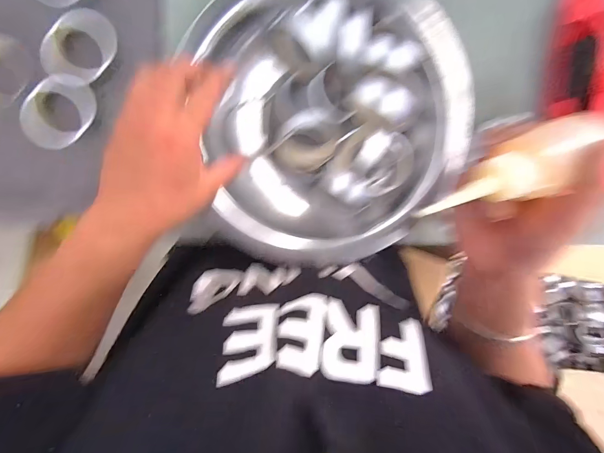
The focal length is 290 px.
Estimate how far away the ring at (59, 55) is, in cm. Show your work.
Endpoints: (40, 47), (117, 47)
Actual size ≈ 8.5 cm
Size in pixels = 117 - 40 = 77 px
Depth = focal length * actual size / size in pixels = 290 * 8.5 / 77 = 32.0 cm
